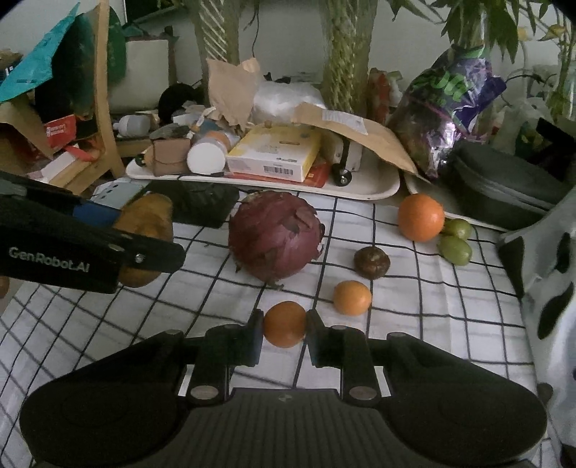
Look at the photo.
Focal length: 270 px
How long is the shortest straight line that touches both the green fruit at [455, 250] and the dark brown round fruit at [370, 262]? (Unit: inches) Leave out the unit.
3

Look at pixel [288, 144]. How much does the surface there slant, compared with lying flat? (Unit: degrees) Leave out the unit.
6

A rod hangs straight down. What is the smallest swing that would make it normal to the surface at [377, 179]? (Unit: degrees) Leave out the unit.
13

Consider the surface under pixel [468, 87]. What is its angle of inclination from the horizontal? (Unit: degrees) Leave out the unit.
76

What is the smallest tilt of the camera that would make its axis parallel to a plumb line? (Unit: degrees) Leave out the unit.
47

